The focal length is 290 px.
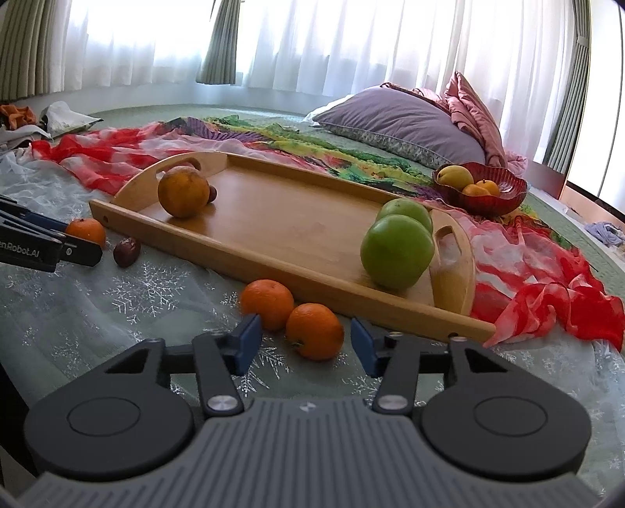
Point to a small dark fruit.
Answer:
[212, 194]

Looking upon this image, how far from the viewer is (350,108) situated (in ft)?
3.344

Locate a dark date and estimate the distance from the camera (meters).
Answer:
(126,251), 0.197 meters

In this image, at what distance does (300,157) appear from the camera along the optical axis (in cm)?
56.8

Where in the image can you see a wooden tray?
(274, 258)

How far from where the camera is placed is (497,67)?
118.0 centimetres

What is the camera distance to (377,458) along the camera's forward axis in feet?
0.133

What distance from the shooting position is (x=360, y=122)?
0.986m

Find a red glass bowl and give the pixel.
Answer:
(504, 199)

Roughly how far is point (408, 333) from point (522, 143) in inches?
69.91

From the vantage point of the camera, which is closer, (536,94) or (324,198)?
(324,198)

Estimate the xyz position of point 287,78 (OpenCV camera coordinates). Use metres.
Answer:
(-0.131, -1.061, 1.591)

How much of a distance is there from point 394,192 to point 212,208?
0.321 m

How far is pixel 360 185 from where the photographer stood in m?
0.405

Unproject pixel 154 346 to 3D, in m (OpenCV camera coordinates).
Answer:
(-0.049, 0.030, 0.079)

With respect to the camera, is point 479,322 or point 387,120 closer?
point 479,322

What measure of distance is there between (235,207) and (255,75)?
5.650 ft

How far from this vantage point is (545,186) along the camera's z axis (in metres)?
1.328

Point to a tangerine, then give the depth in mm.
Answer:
(315, 331), 158 mm

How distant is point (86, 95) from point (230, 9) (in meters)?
1.034

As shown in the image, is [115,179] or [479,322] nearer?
[479,322]

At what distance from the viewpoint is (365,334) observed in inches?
4.21
